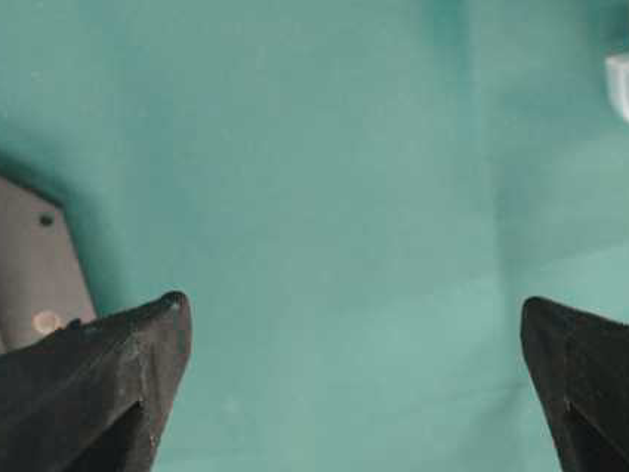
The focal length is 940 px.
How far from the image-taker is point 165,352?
0.150 metres

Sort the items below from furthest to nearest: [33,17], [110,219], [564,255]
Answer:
[564,255] > [110,219] > [33,17]

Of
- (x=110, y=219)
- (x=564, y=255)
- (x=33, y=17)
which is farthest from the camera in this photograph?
(x=564, y=255)

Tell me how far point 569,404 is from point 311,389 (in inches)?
12.35

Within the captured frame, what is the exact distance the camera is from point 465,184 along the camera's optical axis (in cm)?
41.9

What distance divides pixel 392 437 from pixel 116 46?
0.749 feet

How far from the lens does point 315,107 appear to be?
1.302 feet

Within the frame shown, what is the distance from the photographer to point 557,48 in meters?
0.400

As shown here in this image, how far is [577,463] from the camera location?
138mm

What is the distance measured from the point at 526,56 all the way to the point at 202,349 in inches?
7.64

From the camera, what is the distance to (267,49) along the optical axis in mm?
386

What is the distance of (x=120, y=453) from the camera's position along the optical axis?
0.452ft

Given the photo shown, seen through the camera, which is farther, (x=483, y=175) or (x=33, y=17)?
(x=483, y=175)

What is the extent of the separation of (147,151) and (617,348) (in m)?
0.296

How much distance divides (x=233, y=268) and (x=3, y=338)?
102mm

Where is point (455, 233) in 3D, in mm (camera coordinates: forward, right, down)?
(427, 64, -1)

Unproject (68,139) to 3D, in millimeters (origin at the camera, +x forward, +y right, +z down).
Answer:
(390, -100, -39)

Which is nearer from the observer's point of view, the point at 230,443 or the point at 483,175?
the point at 483,175

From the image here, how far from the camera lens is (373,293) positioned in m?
0.434

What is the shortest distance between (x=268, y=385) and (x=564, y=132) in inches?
7.05

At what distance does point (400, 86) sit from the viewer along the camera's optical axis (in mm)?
398

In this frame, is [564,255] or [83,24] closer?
[83,24]

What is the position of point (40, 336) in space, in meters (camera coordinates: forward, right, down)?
(0.404, -0.117, 0.043)
